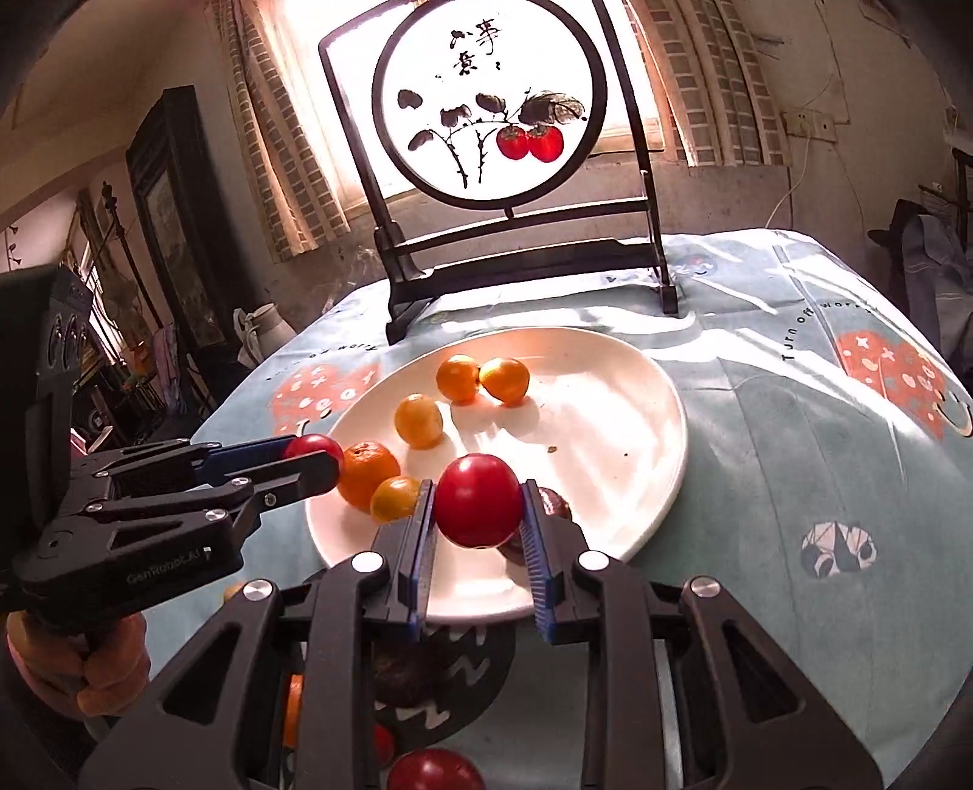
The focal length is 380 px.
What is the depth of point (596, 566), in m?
0.074
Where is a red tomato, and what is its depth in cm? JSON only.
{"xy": [478, 505], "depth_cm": 10.6}
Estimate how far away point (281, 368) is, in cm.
49.9
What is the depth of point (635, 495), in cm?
19.1
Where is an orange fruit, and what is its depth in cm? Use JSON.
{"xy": [370, 462], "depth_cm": 23.0}
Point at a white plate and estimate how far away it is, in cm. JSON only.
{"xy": [599, 401], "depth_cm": 26.6}
